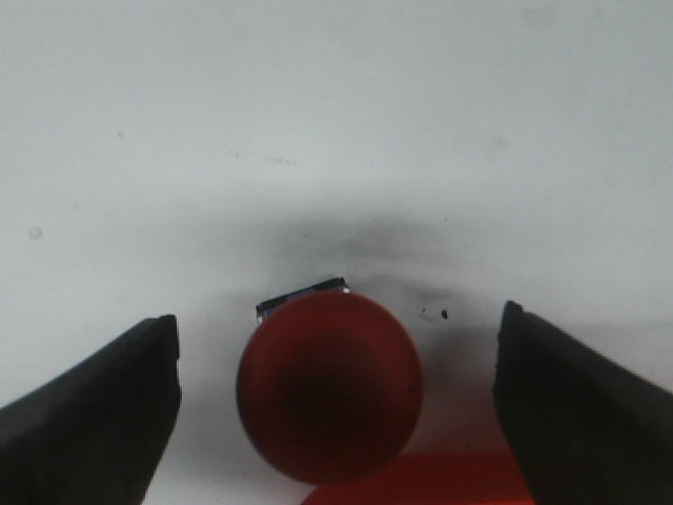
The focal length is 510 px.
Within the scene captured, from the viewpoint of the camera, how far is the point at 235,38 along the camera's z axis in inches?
7.46

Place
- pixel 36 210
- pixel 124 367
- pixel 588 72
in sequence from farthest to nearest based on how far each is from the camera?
pixel 588 72 > pixel 36 210 > pixel 124 367

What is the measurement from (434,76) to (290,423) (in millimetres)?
141

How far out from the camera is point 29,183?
0.581 feet

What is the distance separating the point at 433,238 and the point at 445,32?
0.079 metres

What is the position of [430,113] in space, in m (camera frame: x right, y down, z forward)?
(0.035, -0.044, 0.195)

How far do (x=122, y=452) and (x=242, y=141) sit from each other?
121mm

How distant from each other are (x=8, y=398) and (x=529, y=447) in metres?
0.161

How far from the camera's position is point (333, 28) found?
0.636ft

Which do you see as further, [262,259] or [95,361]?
[262,259]

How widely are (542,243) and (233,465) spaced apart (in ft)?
0.442

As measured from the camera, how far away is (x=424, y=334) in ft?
0.605

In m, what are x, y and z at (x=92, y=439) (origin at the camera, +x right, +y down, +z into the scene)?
(-0.036, 0.031, 0.077)

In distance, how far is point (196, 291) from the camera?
7.04 inches

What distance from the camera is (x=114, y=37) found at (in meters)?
0.185

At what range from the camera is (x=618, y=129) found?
0.660 feet

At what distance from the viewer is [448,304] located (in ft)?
0.613

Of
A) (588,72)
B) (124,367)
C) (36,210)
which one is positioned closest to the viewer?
(124,367)

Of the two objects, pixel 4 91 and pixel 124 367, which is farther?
pixel 4 91

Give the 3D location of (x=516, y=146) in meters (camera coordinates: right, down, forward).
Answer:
(0.068, -0.031, 0.196)

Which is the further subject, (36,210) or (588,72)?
(588,72)

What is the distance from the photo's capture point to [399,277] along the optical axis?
18.7 cm

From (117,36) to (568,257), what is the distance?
0.183m
